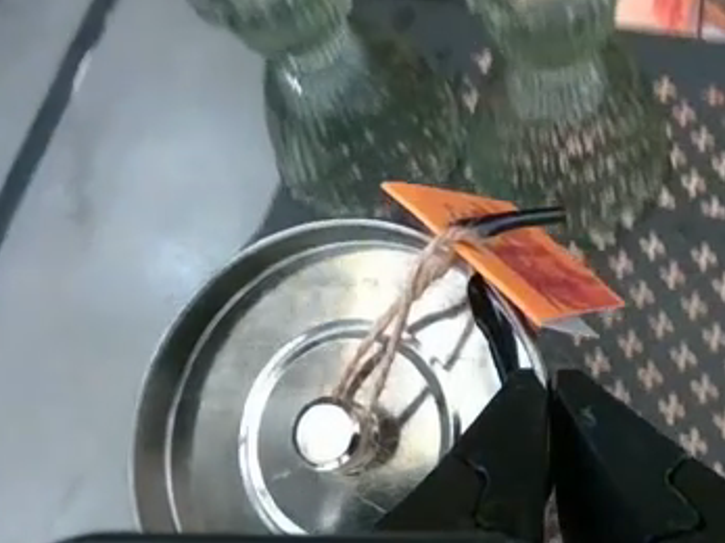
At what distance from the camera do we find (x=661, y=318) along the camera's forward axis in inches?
7.47

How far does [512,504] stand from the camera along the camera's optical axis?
6.1 centimetres

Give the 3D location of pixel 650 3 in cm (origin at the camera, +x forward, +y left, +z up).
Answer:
(37.1, -16.6, 15.6)

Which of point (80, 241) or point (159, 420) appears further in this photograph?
point (80, 241)

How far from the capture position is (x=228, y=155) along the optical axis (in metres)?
1.499

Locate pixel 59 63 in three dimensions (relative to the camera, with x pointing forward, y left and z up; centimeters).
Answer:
(173.5, 69.9, 48.8)

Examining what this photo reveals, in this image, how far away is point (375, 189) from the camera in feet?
0.737

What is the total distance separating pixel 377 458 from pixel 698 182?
0.471 feet

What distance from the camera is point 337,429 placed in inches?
4.52

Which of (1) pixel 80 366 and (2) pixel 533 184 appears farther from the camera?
(1) pixel 80 366

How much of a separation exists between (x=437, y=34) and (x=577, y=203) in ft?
0.266

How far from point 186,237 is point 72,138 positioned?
40.8 cm

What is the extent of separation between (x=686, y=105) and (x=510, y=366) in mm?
143

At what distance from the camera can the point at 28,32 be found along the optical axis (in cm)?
179.9

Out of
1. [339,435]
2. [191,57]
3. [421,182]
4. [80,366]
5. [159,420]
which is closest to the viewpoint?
[339,435]

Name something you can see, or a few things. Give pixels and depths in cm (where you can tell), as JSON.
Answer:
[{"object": "silver-and-orange candle stick holder", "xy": [310, 412], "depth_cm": 11.9}, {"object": "orange tag", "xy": [506, 253]}]

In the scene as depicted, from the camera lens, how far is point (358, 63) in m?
0.197

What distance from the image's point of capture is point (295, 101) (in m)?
0.207
